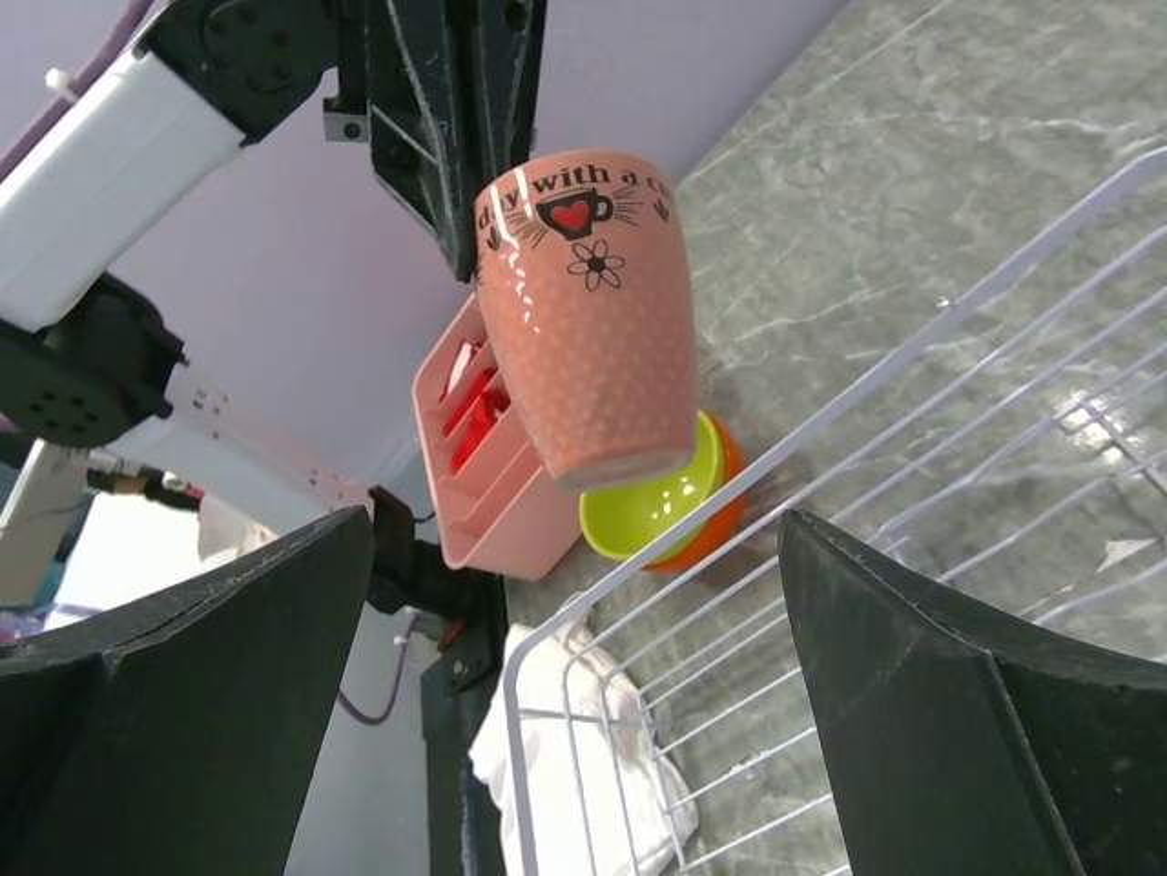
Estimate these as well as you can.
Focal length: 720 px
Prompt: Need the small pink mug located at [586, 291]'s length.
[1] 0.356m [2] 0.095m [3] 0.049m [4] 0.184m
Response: 2

